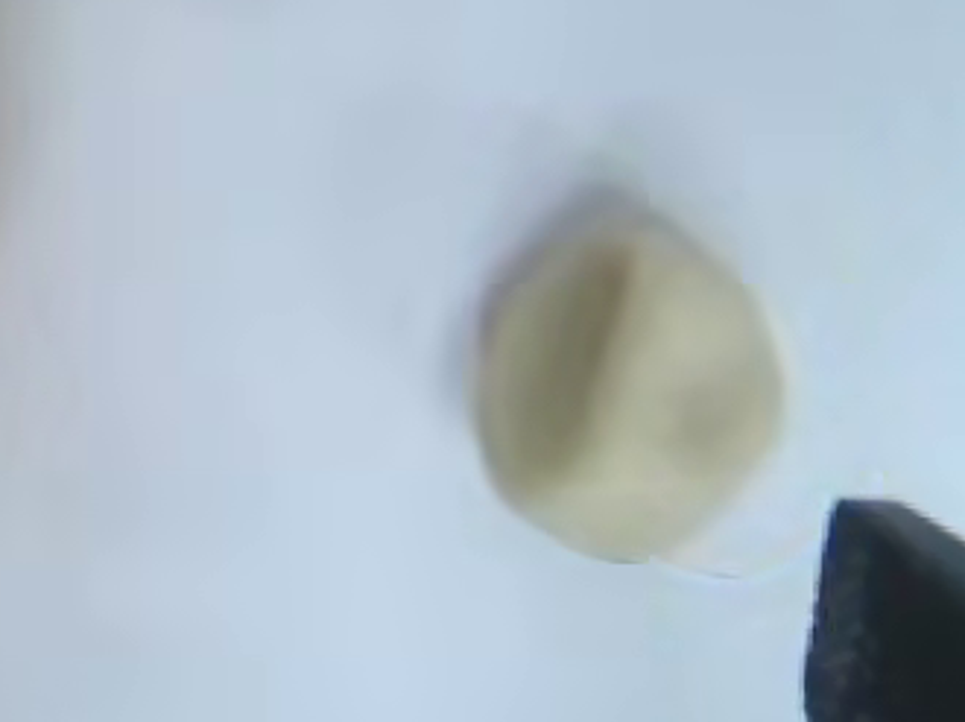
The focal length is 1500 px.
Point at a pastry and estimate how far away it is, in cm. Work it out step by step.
Location: (627, 384)
Edges: (511, 502), (734, 278)
Apparent span = √((734 − 511)² + (502 − 278)²) = 316 px
Physical span ≈ 6.3 cm
Distance = focal length × physical span / apparent span = 1500 × 6.3 / 316 = 29.9 cm
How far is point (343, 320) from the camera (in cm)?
31.2
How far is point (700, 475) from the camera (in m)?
0.294
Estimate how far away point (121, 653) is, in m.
0.326
